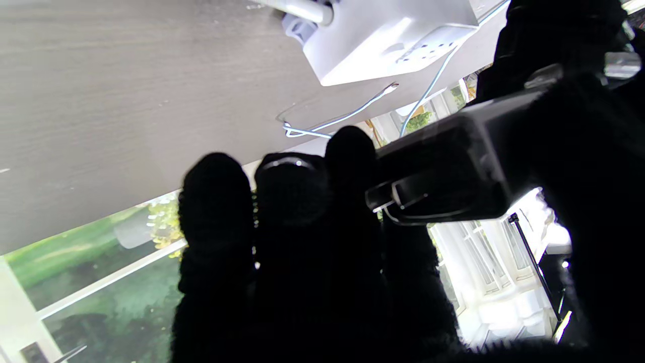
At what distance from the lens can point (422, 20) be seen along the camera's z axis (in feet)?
0.39

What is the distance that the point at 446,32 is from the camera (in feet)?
0.48

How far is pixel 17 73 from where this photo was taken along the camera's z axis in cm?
8.2

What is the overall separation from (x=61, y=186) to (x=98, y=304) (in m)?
0.30

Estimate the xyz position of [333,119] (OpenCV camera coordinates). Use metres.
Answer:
(0.007, -0.101, 0.469)

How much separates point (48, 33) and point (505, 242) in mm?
1286

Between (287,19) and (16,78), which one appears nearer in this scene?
(16,78)

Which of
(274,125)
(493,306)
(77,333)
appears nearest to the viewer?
(274,125)

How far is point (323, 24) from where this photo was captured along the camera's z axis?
11.2 cm

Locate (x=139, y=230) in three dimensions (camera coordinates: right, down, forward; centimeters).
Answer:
(-30.0, 8.1, 43.3)

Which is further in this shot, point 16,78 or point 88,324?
point 88,324

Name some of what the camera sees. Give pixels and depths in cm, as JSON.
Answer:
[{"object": "white power strip", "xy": [383, 37], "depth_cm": 11.6}]

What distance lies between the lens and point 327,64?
12.5 cm

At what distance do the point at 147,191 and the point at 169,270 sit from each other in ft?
0.60

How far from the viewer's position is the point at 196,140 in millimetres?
231

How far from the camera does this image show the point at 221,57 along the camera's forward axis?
0.13 meters

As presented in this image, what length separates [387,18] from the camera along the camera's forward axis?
0.10 m

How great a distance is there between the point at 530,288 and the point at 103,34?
139.4cm
